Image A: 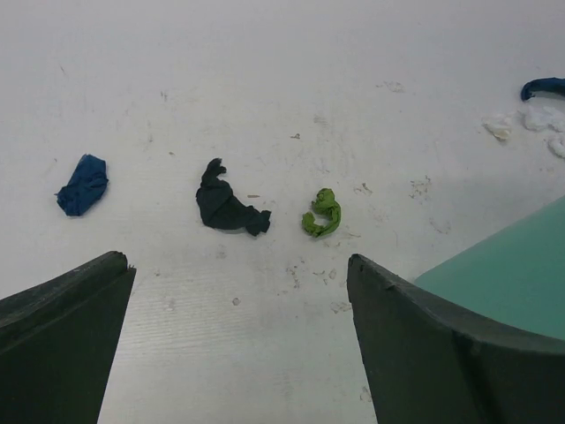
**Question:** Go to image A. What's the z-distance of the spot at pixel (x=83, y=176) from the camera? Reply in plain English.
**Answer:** Relative to the camera, the spot at pixel (x=83, y=176) sits at a depth of 35.8 centimeters.

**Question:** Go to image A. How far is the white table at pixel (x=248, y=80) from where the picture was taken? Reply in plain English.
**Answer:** The z-distance from the camera to the white table at pixel (x=248, y=80) is 45.8 centimeters.

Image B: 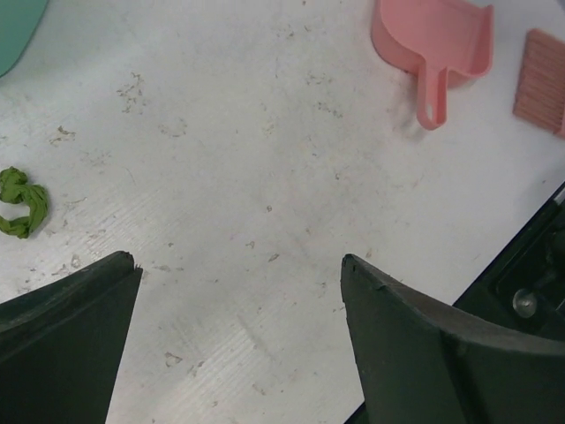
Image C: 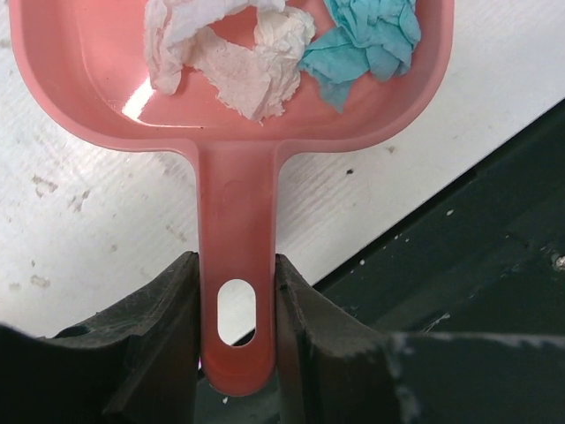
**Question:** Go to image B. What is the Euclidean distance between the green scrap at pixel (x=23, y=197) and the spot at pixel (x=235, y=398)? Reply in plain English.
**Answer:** Going straight from the green scrap at pixel (x=23, y=197) to the spot at pixel (x=235, y=398) covers 23.4 centimeters.

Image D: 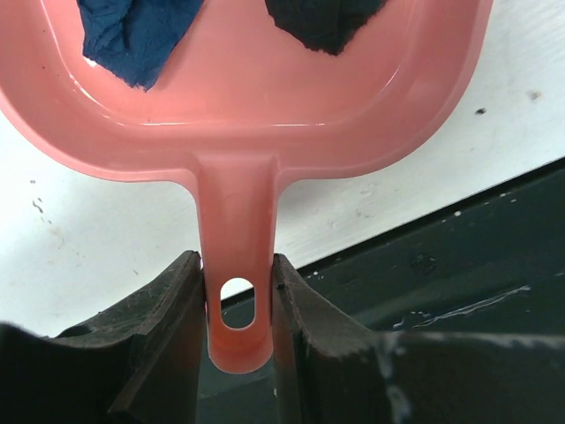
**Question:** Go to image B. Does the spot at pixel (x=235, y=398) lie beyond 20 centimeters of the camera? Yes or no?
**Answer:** Yes.

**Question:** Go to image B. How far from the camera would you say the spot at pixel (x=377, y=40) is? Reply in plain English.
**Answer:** In camera coordinates, the spot at pixel (x=377, y=40) has a depth of 41.1 centimeters.

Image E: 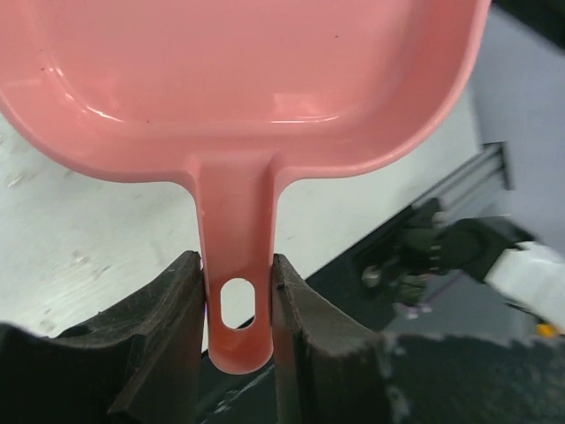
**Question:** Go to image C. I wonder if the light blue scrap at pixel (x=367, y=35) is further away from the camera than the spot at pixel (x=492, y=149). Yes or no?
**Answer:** No.

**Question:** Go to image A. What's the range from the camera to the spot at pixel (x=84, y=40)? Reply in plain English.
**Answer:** The scene depth at the spot at pixel (x=84, y=40) is 43.2 centimeters.

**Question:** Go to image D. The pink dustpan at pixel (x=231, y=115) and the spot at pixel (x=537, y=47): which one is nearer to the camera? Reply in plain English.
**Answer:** Of the spot at pixel (x=537, y=47) and the pink dustpan at pixel (x=231, y=115), the one nearer the lens is the pink dustpan at pixel (x=231, y=115).

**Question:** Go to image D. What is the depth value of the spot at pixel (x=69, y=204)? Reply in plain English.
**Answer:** From the look of it, the spot at pixel (x=69, y=204) is 22.2 centimeters from the camera.

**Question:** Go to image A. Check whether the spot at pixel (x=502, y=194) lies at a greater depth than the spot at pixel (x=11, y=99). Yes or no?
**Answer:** Yes.

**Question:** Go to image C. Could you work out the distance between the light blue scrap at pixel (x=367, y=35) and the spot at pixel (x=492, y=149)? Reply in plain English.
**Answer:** A straight line from the light blue scrap at pixel (x=367, y=35) to the spot at pixel (x=492, y=149) would be 13.0 centimeters long.

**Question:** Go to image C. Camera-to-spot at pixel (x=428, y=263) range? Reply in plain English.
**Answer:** The spot at pixel (x=428, y=263) sits 23.6 centimeters from the camera.

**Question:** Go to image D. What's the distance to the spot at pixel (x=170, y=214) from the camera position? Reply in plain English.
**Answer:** The spot at pixel (x=170, y=214) appears at a camera distance of 22.5 centimeters.

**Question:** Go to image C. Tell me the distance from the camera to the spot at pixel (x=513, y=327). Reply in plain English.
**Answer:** Relative to the camera, the spot at pixel (x=513, y=327) sits at a depth of 25.1 centimeters.

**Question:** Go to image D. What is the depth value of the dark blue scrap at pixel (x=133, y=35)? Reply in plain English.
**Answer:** From the look of it, the dark blue scrap at pixel (x=133, y=35) is 12.5 centimeters from the camera.

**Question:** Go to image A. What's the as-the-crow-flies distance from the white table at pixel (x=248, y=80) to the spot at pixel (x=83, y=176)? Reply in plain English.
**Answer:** The segment joining the white table at pixel (x=248, y=80) and the spot at pixel (x=83, y=176) has a length of 22.1 centimeters.

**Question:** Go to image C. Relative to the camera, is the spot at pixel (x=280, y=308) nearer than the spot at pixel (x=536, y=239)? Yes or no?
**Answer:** Yes.

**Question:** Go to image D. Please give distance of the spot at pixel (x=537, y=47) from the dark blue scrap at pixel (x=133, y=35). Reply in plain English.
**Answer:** Going straight from the spot at pixel (x=537, y=47) to the dark blue scrap at pixel (x=133, y=35) covers 18.3 centimeters.

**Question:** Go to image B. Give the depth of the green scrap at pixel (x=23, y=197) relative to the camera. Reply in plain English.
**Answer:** The range from the camera to the green scrap at pixel (x=23, y=197) is 26.9 centimeters.

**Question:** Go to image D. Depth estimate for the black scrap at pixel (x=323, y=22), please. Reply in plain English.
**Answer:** The black scrap at pixel (x=323, y=22) sits 13.2 centimeters from the camera.

